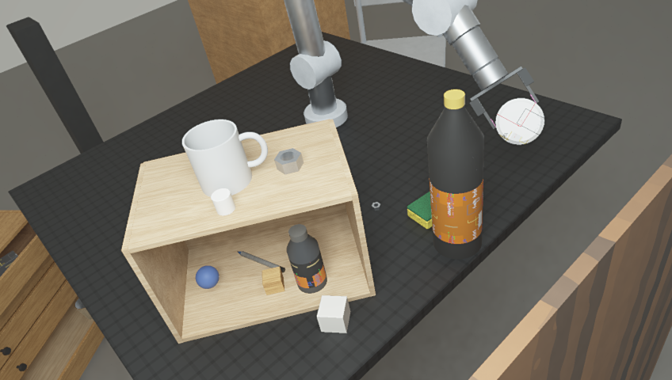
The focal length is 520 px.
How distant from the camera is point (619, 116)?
2.56m

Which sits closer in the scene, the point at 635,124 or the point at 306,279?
the point at 306,279

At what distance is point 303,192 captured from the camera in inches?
30.43

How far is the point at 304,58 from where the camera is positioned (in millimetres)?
1212

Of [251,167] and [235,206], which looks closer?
[235,206]

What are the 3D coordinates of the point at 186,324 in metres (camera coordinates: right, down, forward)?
(-0.260, 0.235, 0.900)

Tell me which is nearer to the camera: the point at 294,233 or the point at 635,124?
the point at 294,233

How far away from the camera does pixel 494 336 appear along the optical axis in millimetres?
1744

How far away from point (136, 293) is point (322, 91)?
633 mm

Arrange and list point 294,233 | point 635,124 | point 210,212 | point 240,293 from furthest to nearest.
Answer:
point 635,124
point 240,293
point 294,233
point 210,212

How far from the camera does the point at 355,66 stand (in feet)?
5.18

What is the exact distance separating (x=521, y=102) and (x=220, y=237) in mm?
625

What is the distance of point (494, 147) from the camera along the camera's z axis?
1.16 metres

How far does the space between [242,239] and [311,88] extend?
42.6 centimetres

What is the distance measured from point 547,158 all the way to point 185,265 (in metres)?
0.78

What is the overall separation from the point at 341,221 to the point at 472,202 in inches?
11.44

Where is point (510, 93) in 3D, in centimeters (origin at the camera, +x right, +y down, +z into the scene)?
(44.6, -24.6, 131.7)

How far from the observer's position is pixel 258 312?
89.5 centimetres

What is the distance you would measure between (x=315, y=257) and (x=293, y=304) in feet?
0.33

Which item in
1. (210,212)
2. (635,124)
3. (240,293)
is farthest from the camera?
(635,124)

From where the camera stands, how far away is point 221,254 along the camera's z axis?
40.23 inches

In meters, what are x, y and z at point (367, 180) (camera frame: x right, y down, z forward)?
(0.069, -0.022, 1.142)

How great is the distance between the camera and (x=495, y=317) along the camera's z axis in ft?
5.90
